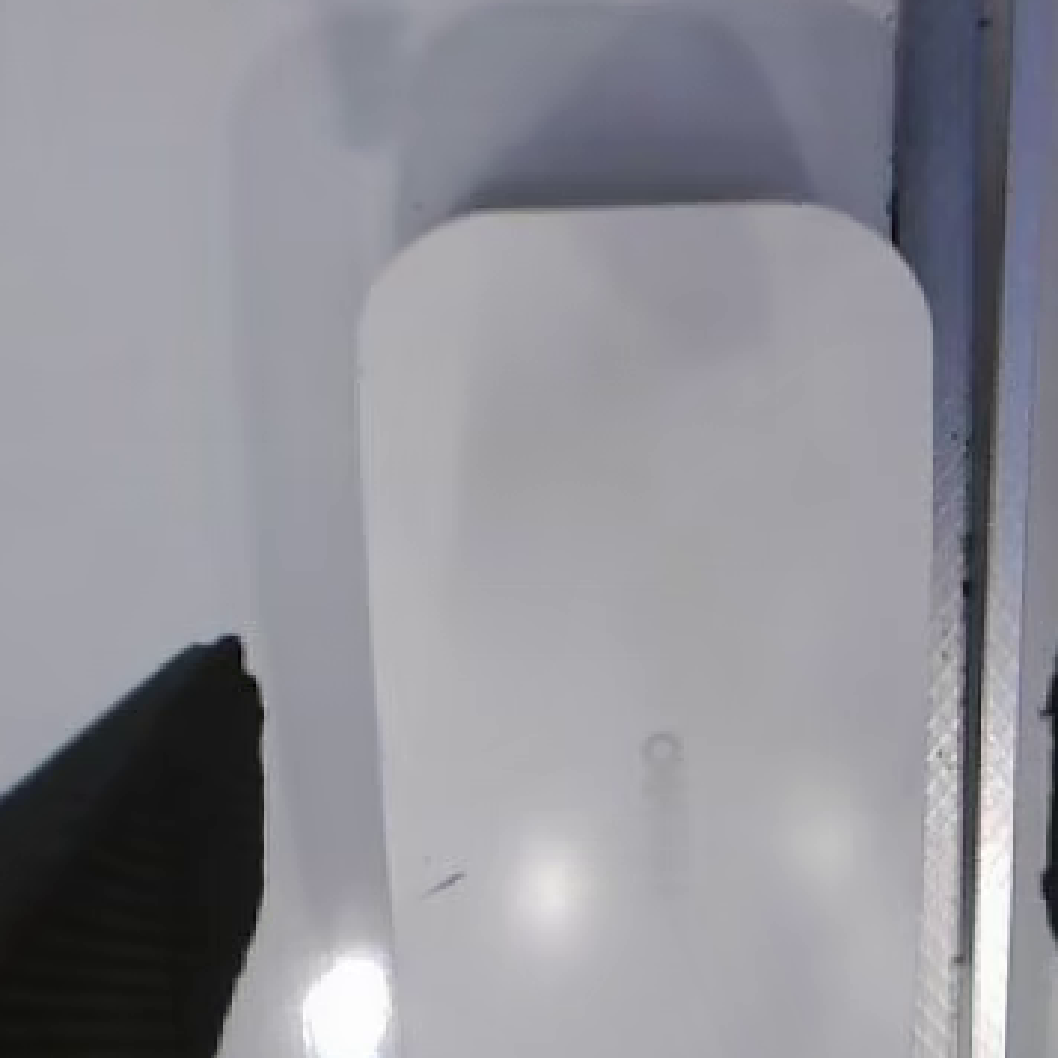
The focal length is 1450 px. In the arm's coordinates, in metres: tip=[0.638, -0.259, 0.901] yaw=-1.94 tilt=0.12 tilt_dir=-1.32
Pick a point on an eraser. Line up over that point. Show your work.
Eraser: pixel (646, 450)
Spot straight below the gripper: (606, 507)
Offset right in the image ≈ 0.005 m
Offset up in the image ≈ 0.006 m
Image right, in the arm's axes = (cos(yaw), sin(yaw)) = (cos(-1.94), sin(-1.94)) = (-0.361, -0.933)
Image up, in the arm's axes = (-sin(yaw), cos(yaw)) = (0.933, -0.361)
Move = offset right · image right + offset up · image up = 0.005 · (-0.361, -0.933) + 0.006 · (0.933, -0.361) = (0.004, -0.007) m
Goal = tip + move = (0.638, -0.259) + (0.004, -0.007) = (0.642, -0.266) m
Length of the move = √(0.004² + (-0.007)²) = 0.008 m
Lined up before the move (within 0.02 m)? 0.008 < 0.02, so yes
